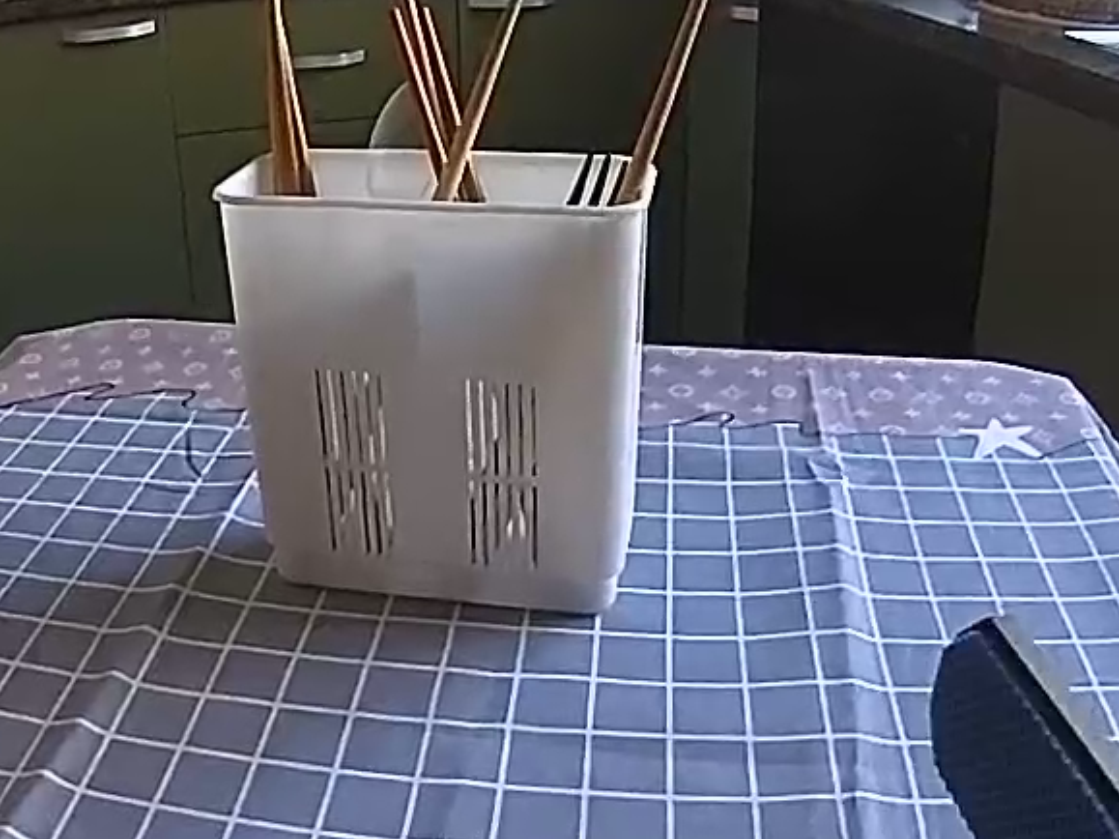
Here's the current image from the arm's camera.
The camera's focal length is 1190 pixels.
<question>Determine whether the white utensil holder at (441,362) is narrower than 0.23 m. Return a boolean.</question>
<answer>true</answer>
